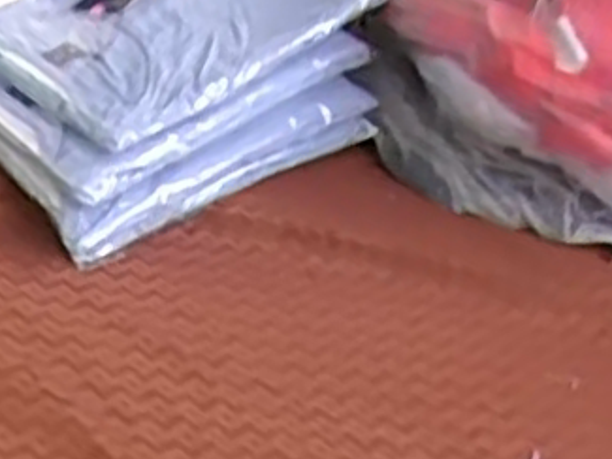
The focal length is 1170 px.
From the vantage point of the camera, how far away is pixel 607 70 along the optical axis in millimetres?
763

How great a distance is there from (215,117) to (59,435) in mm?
250

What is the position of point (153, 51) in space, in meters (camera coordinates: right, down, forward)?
(-0.105, -0.123, 0.805)

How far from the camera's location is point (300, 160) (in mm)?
878

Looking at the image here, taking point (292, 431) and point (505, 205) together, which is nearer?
point (292, 431)

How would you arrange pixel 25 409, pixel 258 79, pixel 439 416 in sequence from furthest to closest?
pixel 258 79 → pixel 439 416 → pixel 25 409

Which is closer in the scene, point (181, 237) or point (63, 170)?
point (63, 170)

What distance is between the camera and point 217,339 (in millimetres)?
748

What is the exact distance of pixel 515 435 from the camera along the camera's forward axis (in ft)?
2.364

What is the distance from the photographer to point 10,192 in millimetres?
799

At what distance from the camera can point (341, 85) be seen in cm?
87.0

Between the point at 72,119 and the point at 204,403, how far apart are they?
212mm

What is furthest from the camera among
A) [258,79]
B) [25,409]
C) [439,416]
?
[258,79]

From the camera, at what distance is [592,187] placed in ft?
2.717

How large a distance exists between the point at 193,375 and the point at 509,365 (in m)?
0.210

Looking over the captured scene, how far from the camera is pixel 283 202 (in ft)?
2.791

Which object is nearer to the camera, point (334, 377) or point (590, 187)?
point (334, 377)

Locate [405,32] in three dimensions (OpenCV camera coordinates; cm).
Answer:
(7.0, -14.0, 85.0)

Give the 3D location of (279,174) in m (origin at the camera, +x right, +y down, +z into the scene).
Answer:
(-0.020, -0.041, 0.865)

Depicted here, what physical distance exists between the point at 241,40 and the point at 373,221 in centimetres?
16.0

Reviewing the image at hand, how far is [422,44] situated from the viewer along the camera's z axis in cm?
83.6

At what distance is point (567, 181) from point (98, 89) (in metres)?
0.329

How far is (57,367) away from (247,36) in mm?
272
